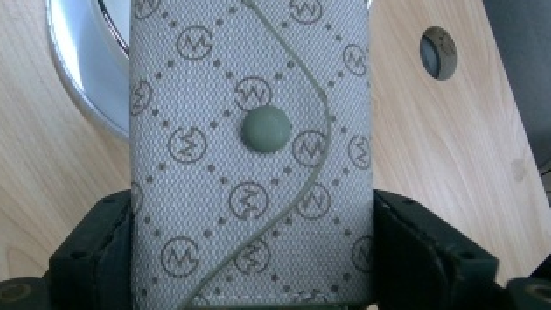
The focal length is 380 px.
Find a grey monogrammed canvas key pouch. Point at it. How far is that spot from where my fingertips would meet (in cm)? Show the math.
Where the fingertips would meet: pixel (251, 212), depth: about 11.2 cm
Grey monogrammed canvas key pouch: pixel (249, 147), depth: about 8.4 cm
Ahead = object depth - fingertip depth = 8.4 - 11.2 = -2.8 cm
Right of the fingertips: about -0.3 cm
Down from the fingertips: about -1.6 cm
Total distance = sqrt(ahead^2 + right^2 + down^2) = sqrt((-2.8)^2 + (-0.3)^2 + (-1.6)^2) = 3.2 cm
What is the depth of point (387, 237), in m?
0.083
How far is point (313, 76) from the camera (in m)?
0.085
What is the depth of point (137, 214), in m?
0.083
